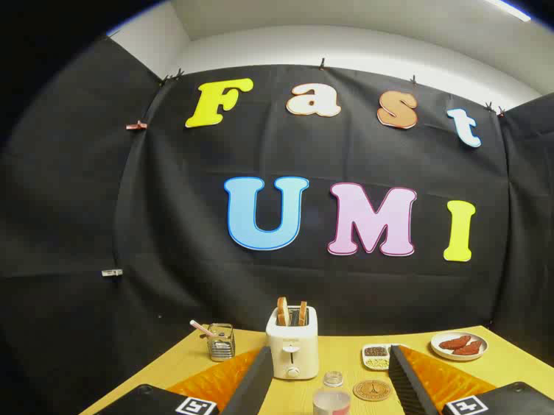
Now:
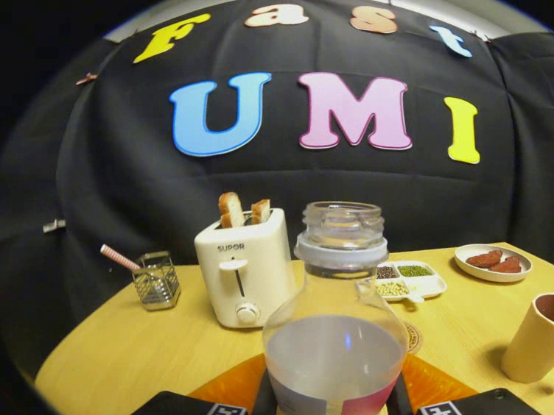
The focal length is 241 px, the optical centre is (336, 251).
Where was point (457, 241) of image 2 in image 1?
[442, 325]
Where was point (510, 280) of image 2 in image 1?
[466, 359]
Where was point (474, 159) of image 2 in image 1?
[466, 257]
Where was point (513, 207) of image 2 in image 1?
[499, 291]
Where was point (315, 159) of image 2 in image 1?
[338, 262]
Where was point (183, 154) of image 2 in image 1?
[236, 244]
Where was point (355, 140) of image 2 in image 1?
[370, 248]
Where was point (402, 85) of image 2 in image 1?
[413, 194]
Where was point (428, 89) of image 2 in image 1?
[434, 194]
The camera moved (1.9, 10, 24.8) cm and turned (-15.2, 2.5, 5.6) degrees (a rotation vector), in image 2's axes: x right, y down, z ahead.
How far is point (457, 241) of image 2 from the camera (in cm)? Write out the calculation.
In image 1: (442, 325)
Lens distortion: too large to triangulate
Depth ≈ 82.0 cm
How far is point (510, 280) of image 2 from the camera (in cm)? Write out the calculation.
In image 1: (466, 359)
Lens distortion: too large to triangulate
Depth ≈ 41.3 cm
